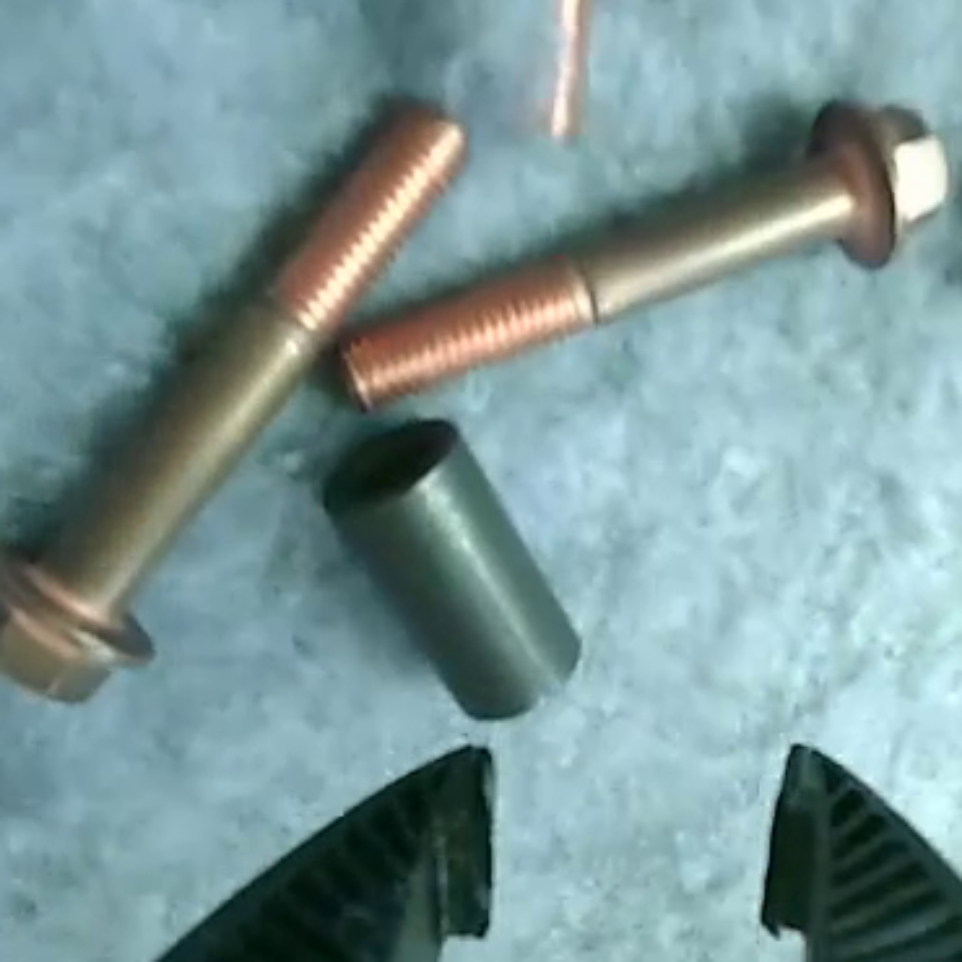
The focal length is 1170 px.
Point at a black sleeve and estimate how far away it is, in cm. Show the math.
Pixel: (451, 568)
Endpoints: (368, 432), (532, 706)
Size in pixels = √((532 - 368)² + (706 - 432)²) = 319 px
Physical size ≈ 3.9 cm
Depth = focal length · physical size / size in pixels = 1170 · 3.9 / 319 = 14.3 cm
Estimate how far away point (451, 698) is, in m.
0.156
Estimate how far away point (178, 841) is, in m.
0.148
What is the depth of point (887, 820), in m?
0.115
